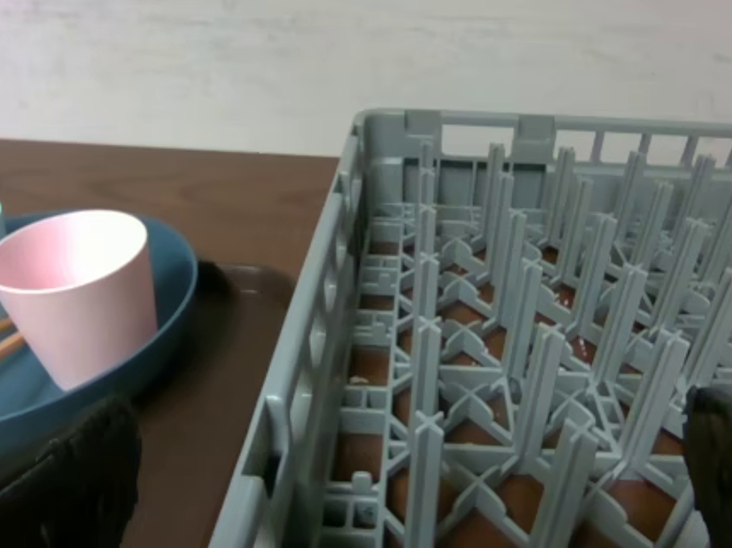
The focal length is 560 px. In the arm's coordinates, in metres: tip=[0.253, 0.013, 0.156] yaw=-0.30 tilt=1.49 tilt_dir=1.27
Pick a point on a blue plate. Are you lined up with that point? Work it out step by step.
Blue plate: at (7, 391)
Where the gripper would land if lowered straight down: below the picture
Offset right in the picture ~ -0.220 m
Offset up in the picture ~ 0.158 m
Picture right, in the arm's axes = (cos(yaw), sin(yaw)) = (cos(-0.30), sin(-0.30)) = (0.955, -0.296)
Picture up, in the arm's axes = (-sin(yaw), cos(yaw)) = (0.296, 0.955)
Move = offset right * picture right + offset up * picture up = -0.220 * (0.955, -0.296) + 0.158 * (0.296, 0.955) = (-0.163, 0.216) m
New position = tip + move = (0.253, 0.013) + (-0.163, 0.216) = (0.090, 0.229) m
Length of the move = sqrt((-0.163)**2 + 0.216**2) = 0.271 m
Lined up (within 0.02 m)? 0.271 >= 0.02, so no
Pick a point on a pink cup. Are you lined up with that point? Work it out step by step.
Pink cup: at (69, 306)
Where the gripper would land if lowered straight down: below the picture
Offset right in the picture ~ -0.156 m
Offset up in the picture ~ 0.143 m
Picture right, in the arm's axes = (cos(yaw), sin(yaw)) = (cos(-0.30), sin(-0.30)) = (0.955, -0.296)
Picture up, in the arm's axes = (-sin(yaw), cos(yaw)) = (0.296, 0.955)
Move = offset right * picture right + offset up * picture up = -0.156 * (0.955, -0.296) + 0.143 * (0.296, 0.955) = (-0.107, 0.183) m
New position = tip + move = (0.253, 0.013) + (-0.107, 0.183) = (0.146, 0.196) m
Length of the move = sqrt((-0.107)**2 + 0.183**2) = 0.212 m
Lined up (within 0.02 m)? 0.212 >= 0.02, so no
